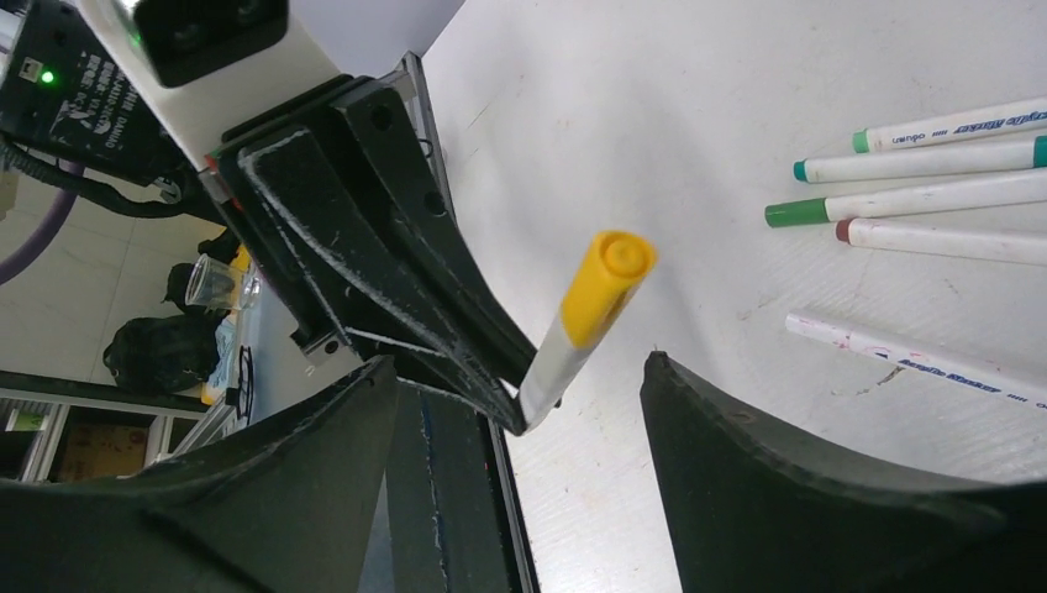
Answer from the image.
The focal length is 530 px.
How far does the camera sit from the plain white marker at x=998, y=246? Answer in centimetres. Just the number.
21
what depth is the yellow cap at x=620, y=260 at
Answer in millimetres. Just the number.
99
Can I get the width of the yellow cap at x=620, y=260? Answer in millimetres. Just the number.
11
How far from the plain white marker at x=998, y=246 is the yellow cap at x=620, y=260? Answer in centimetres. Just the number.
20
